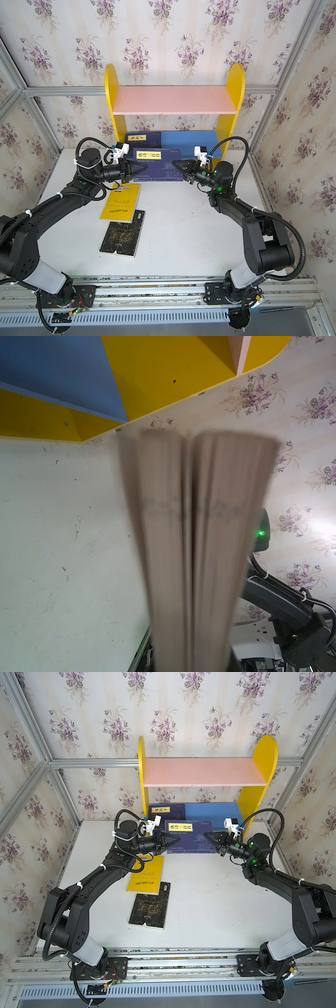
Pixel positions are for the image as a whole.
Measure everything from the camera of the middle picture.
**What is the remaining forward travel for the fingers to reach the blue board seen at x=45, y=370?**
22.8 cm

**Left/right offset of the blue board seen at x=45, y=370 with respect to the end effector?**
Left 18.8 cm

